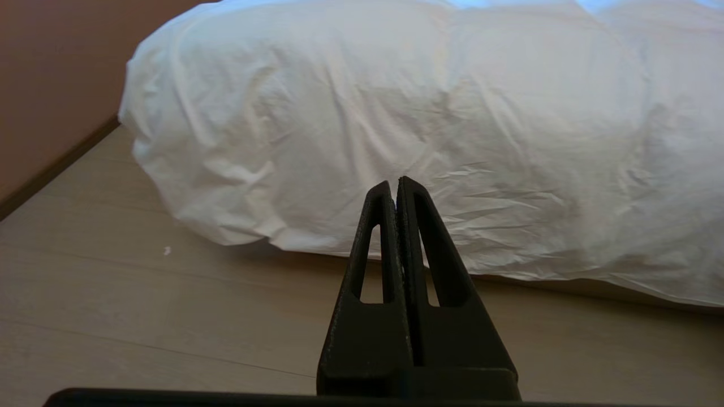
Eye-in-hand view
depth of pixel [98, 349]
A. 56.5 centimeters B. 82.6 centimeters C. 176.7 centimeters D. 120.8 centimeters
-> B
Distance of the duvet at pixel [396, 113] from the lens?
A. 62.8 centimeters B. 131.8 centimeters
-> A
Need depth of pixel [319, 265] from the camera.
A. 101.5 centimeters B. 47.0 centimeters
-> A
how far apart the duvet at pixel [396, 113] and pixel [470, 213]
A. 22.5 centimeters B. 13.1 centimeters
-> A
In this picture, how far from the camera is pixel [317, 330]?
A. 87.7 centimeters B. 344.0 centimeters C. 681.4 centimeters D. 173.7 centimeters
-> A
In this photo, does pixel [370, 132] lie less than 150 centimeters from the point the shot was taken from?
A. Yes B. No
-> A
